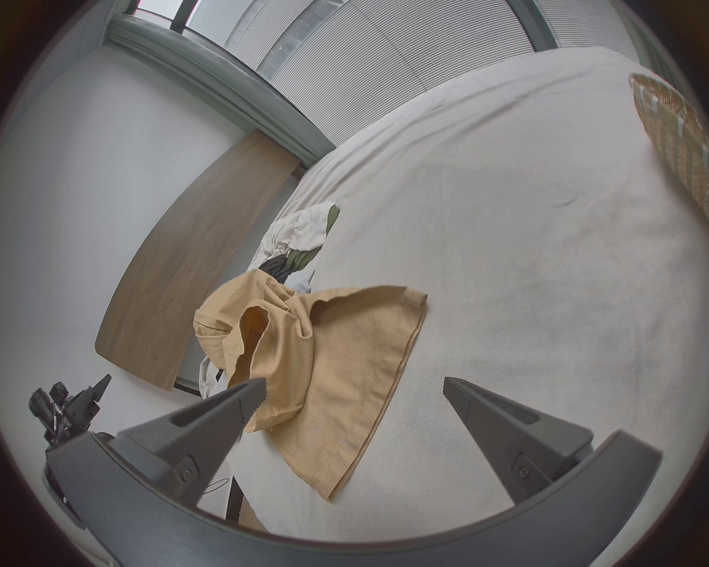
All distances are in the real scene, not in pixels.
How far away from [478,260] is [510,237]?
39 mm

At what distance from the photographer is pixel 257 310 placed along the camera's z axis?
22.2cm

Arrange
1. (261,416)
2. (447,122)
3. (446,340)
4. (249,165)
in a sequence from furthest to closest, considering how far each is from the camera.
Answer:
(249,165)
(447,122)
(261,416)
(446,340)

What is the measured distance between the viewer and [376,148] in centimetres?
49.8

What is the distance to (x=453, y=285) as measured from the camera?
0.547 ft

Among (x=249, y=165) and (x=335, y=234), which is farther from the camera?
(x=249, y=165)

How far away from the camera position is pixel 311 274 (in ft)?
1.204

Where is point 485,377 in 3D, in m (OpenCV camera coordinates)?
(0.096, 0.068, 0.113)

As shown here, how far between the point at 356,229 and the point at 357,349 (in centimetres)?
21.7

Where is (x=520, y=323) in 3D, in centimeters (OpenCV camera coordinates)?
(12.3, 2.9, 11.2)

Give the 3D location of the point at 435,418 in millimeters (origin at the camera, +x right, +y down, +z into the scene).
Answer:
(63, 103, 121)

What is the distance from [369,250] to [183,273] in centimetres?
84.7

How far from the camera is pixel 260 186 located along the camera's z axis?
95.8 centimetres

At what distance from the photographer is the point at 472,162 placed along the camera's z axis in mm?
217

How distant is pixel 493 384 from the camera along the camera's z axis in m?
0.106

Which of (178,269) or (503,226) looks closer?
(503,226)

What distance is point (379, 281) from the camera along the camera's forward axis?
0.236m

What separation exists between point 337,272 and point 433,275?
164mm

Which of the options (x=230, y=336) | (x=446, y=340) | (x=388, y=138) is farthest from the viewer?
(x=388, y=138)

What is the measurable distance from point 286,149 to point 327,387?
1444 mm

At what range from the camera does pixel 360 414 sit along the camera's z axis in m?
0.161

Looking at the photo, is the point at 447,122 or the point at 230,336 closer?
the point at 230,336

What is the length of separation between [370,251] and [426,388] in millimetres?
196
